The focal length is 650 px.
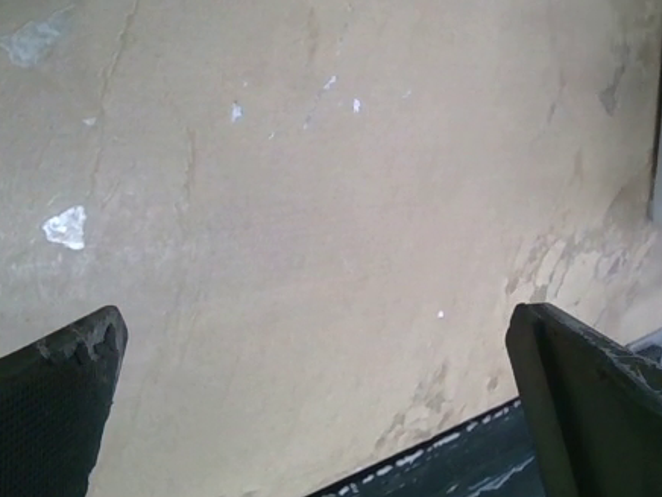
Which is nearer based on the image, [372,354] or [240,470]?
[240,470]

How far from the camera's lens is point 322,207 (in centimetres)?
33.4

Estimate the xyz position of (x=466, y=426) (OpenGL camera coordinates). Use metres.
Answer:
(0.103, -0.133, -0.495)

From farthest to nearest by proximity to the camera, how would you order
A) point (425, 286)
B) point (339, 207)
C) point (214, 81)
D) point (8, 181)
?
point (425, 286), point (339, 207), point (214, 81), point (8, 181)

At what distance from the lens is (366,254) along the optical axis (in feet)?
1.202

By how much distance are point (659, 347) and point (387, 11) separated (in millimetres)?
566

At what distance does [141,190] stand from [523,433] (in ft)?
1.356

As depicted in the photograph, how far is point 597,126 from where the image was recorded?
495 millimetres

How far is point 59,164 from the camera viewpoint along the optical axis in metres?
0.244

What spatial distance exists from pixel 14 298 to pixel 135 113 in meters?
0.083

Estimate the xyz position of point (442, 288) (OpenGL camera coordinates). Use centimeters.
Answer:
(7.3, -2.5, -42.3)

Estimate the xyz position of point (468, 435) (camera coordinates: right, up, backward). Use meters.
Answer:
(0.104, -0.140, -0.494)

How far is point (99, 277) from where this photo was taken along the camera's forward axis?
0.268 m

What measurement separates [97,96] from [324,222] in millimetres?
133

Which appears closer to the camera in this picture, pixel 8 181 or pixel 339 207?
pixel 8 181

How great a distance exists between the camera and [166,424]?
1.022 ft

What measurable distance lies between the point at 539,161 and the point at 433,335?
14.5 centimetres

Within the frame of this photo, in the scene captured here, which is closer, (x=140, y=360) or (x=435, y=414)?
(x=140, y=360)

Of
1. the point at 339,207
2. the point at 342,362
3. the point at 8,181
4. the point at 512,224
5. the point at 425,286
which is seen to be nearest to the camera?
the point at 8,181

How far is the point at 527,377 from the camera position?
14.5cm

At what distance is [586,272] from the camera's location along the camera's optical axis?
556mm

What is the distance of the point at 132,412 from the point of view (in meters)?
0.298

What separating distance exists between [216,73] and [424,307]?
0.210m
